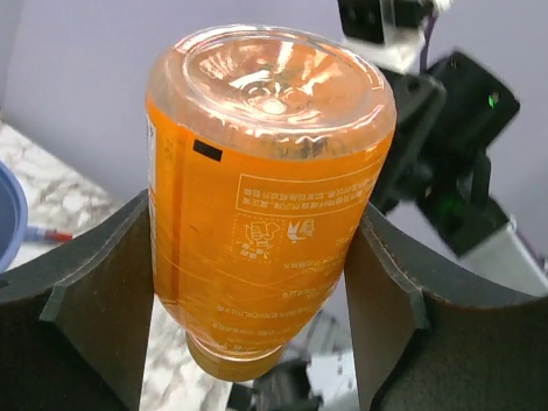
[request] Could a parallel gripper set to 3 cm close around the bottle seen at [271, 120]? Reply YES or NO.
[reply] NO
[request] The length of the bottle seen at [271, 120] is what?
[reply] around 9.0 cm
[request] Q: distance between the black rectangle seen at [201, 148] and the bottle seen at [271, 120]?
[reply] 1.5 cm
